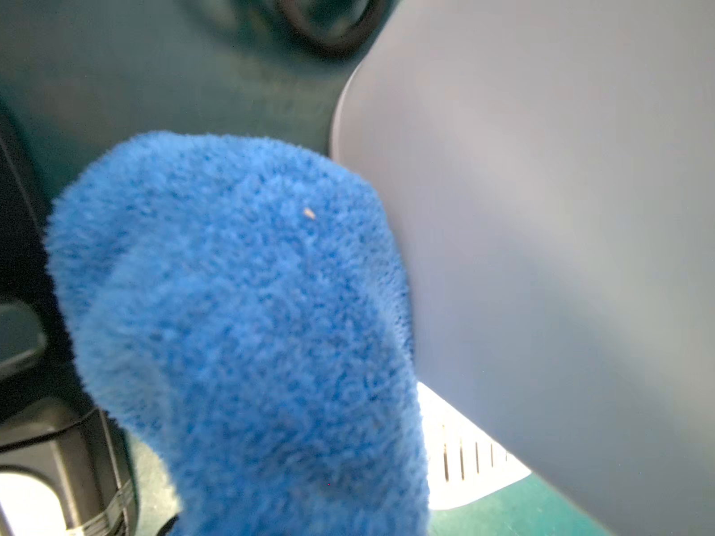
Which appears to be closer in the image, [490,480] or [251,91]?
[251,91]

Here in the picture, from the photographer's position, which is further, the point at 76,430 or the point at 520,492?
the point at 520,492

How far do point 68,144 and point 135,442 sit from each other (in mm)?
109

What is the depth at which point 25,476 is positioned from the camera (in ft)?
0.331

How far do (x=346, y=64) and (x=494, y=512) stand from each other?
0.848 feet

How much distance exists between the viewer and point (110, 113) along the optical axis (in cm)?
11.1

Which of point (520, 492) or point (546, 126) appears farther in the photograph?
point (520, 492)

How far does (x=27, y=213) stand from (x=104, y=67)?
0.172ft

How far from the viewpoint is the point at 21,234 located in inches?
4.00

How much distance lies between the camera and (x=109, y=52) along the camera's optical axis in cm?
10.8

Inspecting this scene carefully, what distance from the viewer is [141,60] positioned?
0.363 ft

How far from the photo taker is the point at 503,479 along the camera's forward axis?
157 millimetres

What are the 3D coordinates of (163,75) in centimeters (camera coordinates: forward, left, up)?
(11.3, 7.0, 6.5)

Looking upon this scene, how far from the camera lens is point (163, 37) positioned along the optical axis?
0.366 feet

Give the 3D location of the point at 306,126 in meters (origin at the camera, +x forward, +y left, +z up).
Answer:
(0.126, 0.021, 0.055)

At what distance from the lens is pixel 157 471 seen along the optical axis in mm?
129

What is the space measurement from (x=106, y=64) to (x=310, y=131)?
71mm

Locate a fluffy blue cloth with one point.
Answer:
[241, 302]
